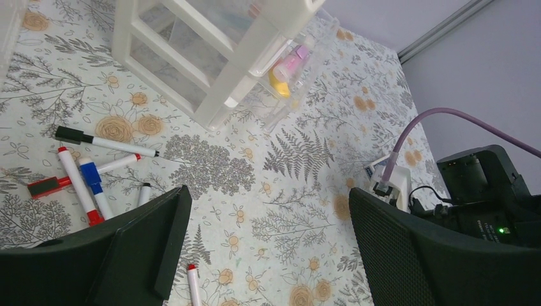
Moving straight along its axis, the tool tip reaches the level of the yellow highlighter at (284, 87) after 22.1 centimetres.
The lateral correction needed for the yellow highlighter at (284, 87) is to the right.
